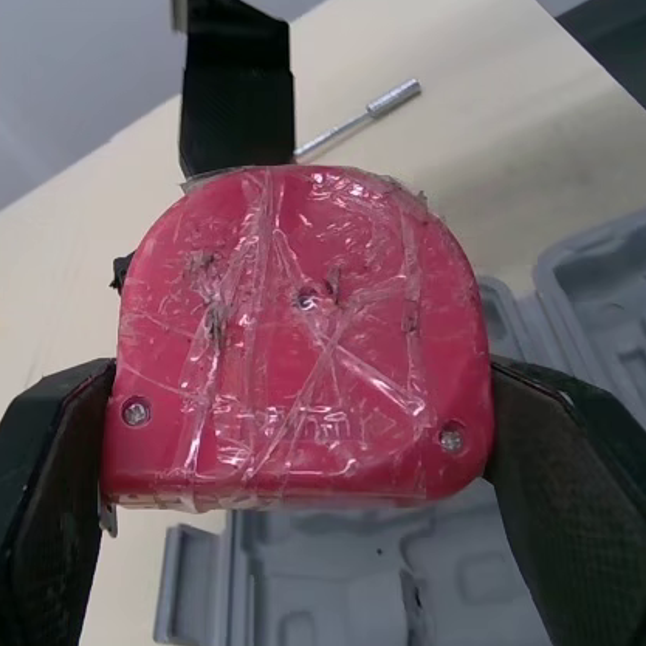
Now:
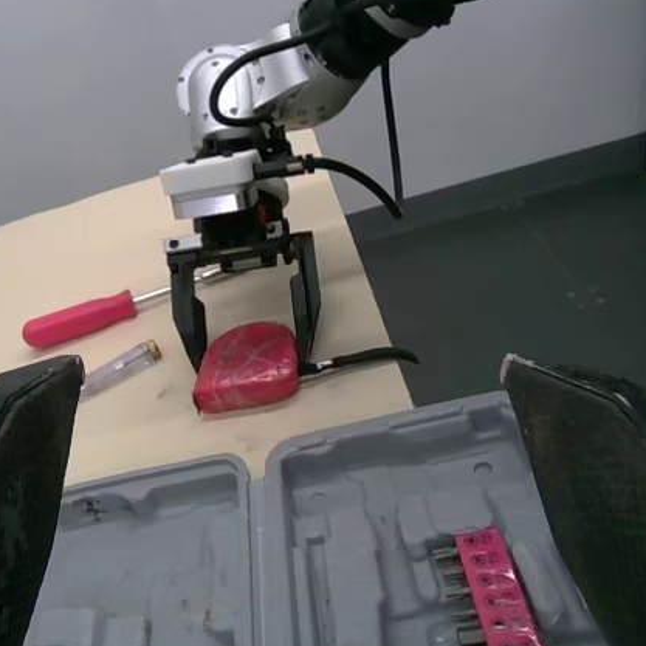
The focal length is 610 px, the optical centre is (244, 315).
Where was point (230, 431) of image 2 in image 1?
hidden
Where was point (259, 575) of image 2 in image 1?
hidden
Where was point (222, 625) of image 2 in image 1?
hidden
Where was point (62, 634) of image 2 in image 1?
hidden
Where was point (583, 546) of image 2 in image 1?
on the gripper
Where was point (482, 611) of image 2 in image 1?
out of view
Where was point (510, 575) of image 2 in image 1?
out of view
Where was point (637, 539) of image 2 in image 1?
on the gripper
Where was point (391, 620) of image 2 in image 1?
out of view
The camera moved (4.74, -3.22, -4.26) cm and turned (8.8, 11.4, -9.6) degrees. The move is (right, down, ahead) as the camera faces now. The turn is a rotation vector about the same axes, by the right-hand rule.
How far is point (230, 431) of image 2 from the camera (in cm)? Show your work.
Match in image 1: hidden, so can't triangulate
Depth ≈ 33.0 cm
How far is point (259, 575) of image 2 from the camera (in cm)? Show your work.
Match in image 1: hidden, so can't triangulate
Depth ≈ 23.5 cm
